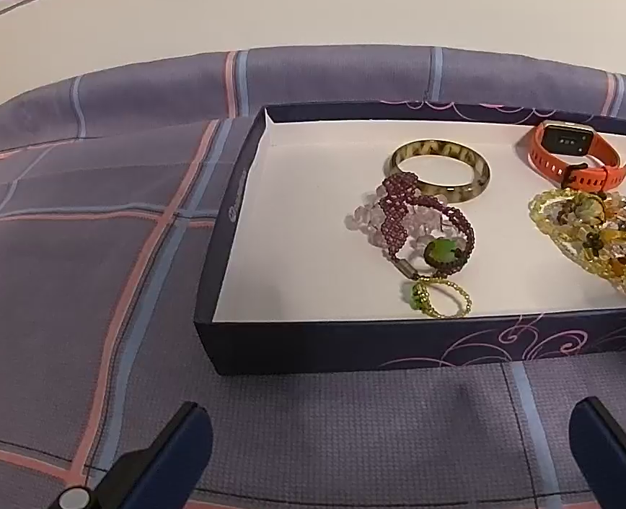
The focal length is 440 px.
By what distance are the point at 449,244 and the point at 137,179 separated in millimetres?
205

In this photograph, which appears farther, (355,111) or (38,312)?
(355,111)

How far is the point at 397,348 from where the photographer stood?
0.16 meters

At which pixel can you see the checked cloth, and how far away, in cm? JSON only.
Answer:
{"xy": [25, 318], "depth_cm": 19.7}

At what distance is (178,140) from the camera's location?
31.7 cm

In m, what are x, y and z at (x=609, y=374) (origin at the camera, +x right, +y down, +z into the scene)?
(0.124, 0.051, 0.152)

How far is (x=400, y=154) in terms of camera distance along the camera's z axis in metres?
0.27

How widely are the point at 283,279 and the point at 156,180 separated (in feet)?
0.43

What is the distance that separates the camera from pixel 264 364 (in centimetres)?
16.5

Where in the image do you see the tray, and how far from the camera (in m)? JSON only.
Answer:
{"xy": [488, 344], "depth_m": 0.154}

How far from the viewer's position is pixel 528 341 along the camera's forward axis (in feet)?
0.50

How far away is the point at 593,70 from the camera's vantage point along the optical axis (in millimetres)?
321

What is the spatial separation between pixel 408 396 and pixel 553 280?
0.325 ft

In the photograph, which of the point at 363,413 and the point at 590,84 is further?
the point at 590,84

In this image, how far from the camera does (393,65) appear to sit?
34.2 cm

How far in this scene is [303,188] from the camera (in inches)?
10.22

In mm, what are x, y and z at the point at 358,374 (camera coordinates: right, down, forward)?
(17, 47, 168)

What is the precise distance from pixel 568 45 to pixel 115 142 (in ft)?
1.31

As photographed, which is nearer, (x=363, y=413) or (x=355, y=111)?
(x=363, y=413)
